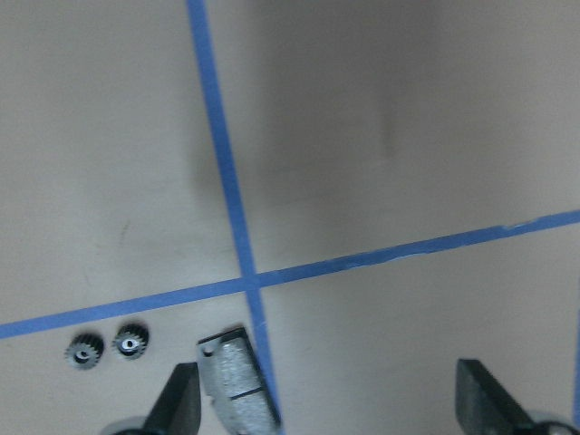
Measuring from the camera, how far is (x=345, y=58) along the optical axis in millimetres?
248

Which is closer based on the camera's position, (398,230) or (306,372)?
(398,230)

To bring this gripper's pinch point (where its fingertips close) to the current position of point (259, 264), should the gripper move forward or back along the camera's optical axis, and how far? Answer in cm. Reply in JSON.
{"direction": "forward", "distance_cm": 11.6}

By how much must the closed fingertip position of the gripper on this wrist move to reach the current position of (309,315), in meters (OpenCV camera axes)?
(-0.001, 0.009, 0.131)

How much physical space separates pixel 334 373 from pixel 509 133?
0.668ft

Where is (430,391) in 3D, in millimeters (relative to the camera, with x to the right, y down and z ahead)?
(105, 131, 320)

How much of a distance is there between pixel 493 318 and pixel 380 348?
8.7 centimetres

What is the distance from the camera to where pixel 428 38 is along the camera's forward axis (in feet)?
0.821

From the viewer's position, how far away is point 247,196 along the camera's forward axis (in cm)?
26.4

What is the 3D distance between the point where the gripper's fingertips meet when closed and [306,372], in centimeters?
15.2

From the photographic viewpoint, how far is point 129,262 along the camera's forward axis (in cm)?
26.7

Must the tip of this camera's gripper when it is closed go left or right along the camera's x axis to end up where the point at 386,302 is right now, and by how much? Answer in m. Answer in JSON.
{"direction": "right", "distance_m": 0.054}

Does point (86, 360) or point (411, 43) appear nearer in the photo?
point (411, 43)

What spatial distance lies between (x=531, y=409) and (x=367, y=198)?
0.228 metres

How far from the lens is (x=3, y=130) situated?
0.780 feet

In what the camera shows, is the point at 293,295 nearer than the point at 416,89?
No

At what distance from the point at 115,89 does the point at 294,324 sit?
0.187m

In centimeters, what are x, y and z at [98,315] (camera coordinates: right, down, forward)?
(-12.6, 6.3, 27.3)

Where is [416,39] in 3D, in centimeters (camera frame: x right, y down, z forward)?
(7.4, -10.7, 24.9)

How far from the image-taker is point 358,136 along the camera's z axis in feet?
0.857

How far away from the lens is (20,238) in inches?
10.04

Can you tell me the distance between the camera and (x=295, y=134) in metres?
0.257

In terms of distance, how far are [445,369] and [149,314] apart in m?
0.218

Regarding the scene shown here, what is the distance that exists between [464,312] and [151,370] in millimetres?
225

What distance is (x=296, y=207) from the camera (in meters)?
0.269
